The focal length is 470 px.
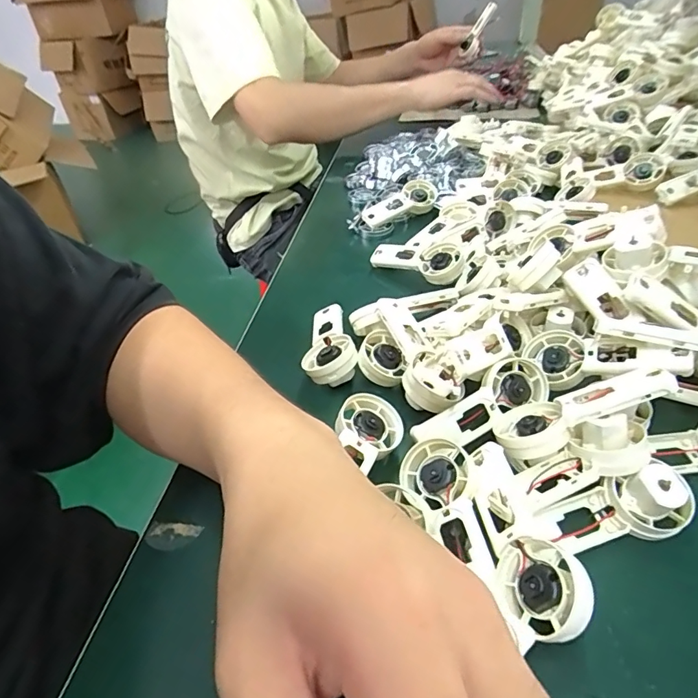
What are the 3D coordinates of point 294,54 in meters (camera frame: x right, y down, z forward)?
(-0.114, -0.615, 0.987)

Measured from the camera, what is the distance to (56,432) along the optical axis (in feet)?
0.97

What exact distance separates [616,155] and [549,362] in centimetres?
39.2

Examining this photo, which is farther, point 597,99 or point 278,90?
point 278,90

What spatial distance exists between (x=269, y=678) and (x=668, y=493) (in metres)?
0.21

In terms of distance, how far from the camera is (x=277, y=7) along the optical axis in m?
0.89

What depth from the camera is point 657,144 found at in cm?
54.5

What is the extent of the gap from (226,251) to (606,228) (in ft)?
3.04

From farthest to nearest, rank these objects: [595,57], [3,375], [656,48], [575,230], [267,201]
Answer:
[267,201], [595,57], [656,48], [575,230], [3,375]

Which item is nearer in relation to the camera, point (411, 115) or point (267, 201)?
point (411, 115)

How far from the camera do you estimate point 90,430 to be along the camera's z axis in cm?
31.2

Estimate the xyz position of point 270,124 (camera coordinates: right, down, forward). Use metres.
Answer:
(-0.124, -0.358, 0.755)

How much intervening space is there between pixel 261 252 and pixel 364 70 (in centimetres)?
53.1

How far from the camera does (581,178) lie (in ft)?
1.74

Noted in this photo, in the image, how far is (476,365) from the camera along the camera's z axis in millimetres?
292

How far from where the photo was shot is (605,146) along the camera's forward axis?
56.7 centimetres

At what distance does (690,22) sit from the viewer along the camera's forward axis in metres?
0.65

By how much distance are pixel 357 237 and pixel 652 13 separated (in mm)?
631

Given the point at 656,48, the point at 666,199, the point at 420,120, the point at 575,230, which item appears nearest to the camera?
the point at 575,230

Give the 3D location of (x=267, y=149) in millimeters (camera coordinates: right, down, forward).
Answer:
(-165, -406, 963)

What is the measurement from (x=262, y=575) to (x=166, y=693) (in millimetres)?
133

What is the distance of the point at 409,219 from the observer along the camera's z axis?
1.870 feet

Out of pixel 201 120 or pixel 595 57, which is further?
pixel 201 120
